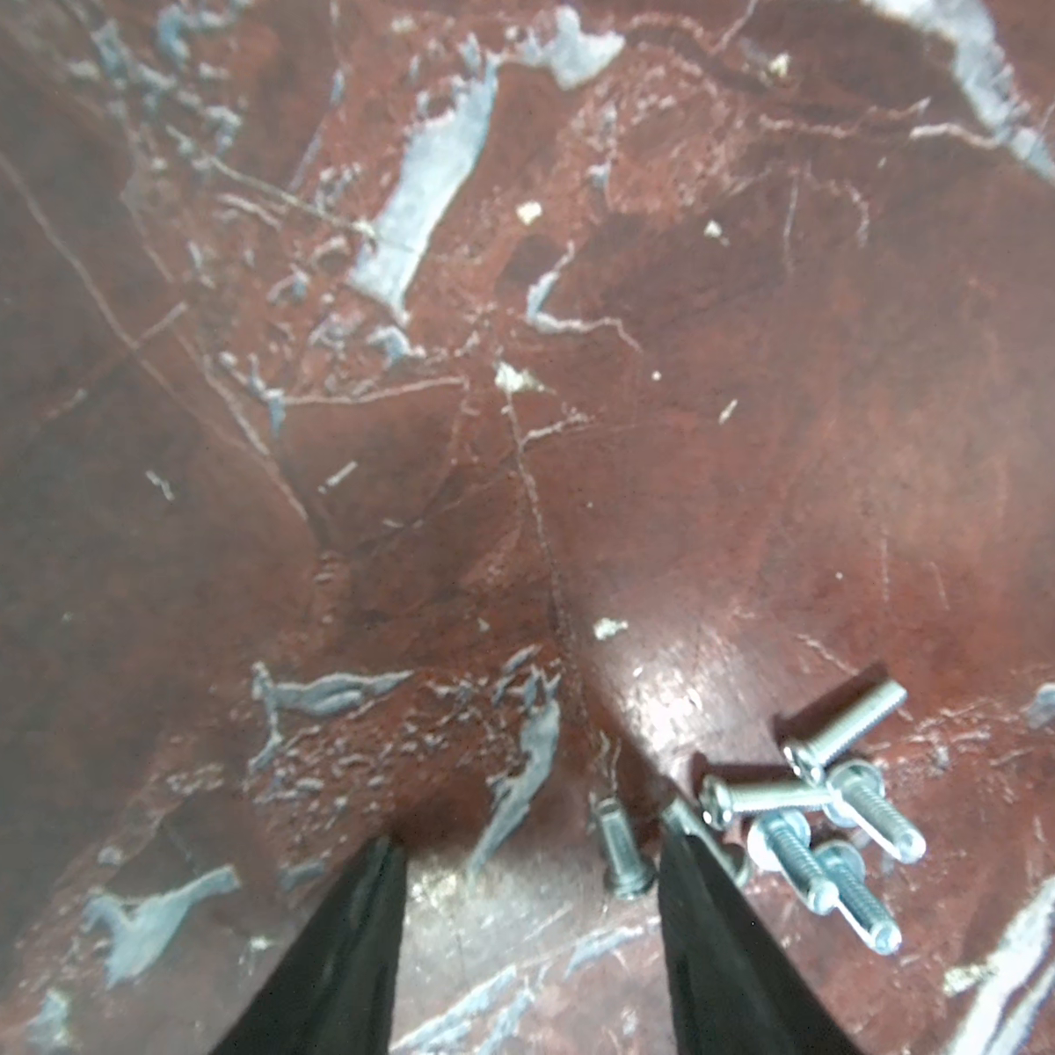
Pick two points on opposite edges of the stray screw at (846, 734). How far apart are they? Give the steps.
True size ≈ 2.3 cm
Edge pixels: (793, 768), (905, 698)
Size in the image = √((905 - 793)² + (768 - 698)²) = 132 px
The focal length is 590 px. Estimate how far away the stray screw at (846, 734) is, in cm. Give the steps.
Depth = focal length · true size / size in the image = 590 · 2.3 / 132 = 10.3 cm
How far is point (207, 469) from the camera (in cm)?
8.5
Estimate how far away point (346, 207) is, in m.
0.083
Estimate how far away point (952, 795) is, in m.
0.110
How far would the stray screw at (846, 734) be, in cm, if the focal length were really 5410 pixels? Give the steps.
Depth = focal length · true size / size in the image = 5410 · 2.3 / 132 = 94.3 cm
